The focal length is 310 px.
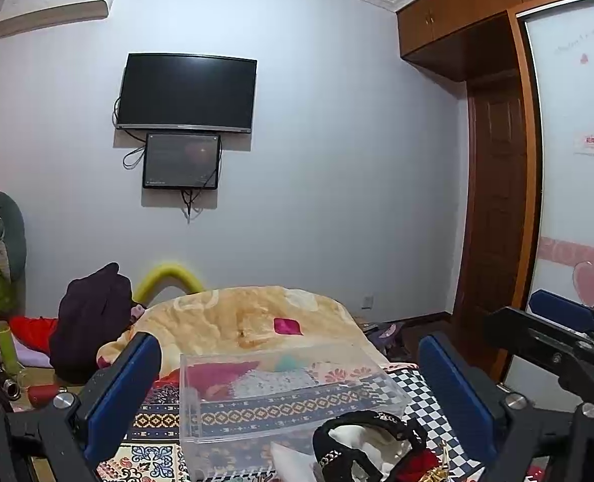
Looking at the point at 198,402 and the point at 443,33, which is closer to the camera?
the point at 198,402

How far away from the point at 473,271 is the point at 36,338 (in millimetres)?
2689

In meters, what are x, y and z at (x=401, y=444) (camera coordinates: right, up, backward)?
(0.114, -0.218, -0.267)

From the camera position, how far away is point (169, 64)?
4.422 feet

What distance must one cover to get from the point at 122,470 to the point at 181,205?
1467 millimetres

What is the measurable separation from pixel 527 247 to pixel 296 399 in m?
1.303

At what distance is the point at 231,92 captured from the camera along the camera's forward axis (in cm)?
149.6

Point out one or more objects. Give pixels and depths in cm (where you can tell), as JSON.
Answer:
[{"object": "clear plastic box", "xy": [285, 400]}, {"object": "white cloth", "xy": [307, 481], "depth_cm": 20.9}, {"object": "patterned cloth", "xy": [149, 471], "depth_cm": 24.3}, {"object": "wardrobe", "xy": [593, 174]}, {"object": "black patterned band", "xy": [361, 456]}, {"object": "yellow quilt", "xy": [250, 320], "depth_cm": 90.6}]

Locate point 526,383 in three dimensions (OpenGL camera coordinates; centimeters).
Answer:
(113.0, -68.8, -108.6)

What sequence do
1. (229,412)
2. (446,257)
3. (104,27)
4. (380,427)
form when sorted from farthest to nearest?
(446,257), (104,27), (229,412), (380,427)

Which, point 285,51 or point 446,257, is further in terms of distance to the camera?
point 446,257

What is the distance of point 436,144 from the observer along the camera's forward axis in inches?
83.23

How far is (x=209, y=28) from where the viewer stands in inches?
56.85

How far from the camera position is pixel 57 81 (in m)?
1.178

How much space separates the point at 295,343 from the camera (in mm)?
805

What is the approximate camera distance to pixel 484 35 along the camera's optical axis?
4.250 feet

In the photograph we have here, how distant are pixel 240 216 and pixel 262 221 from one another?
0.130m

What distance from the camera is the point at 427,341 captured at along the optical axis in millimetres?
106
